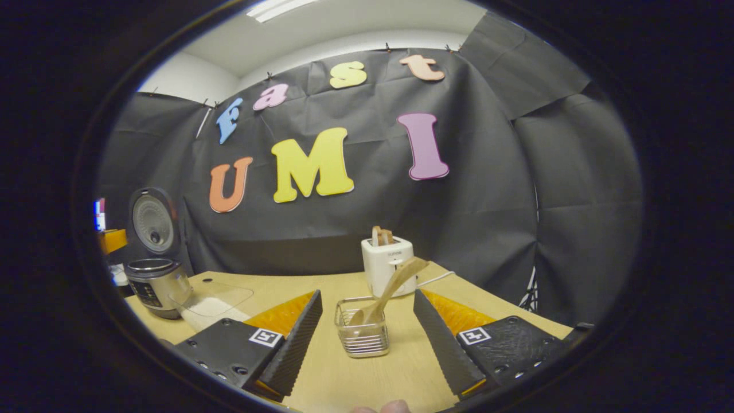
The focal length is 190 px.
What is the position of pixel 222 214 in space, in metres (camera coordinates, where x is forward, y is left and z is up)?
(0.760, 0.717, 0.051)

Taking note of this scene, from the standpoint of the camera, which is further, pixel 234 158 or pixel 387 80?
pixel 234 158

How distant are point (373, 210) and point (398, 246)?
24.0 centimetres

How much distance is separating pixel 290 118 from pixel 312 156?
312mm

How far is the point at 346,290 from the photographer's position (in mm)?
564

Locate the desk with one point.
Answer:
(344, 378)

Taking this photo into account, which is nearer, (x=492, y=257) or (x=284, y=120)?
(x=492, y=257)

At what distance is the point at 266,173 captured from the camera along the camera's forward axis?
0.744 metres

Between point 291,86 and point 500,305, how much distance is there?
1404 mm

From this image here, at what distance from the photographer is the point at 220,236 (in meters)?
0.759

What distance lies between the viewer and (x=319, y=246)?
0.716 meters

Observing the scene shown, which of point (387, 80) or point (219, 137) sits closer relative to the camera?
point (387, 80)

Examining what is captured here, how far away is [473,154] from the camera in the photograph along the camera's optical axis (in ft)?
2.017

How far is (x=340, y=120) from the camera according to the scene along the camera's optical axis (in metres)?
0.703

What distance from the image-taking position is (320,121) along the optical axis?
716 millimetres

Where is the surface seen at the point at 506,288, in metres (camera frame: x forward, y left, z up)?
(0.590, -0.610, -0.319)

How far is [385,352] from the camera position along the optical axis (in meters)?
0.233

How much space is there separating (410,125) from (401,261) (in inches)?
22.81
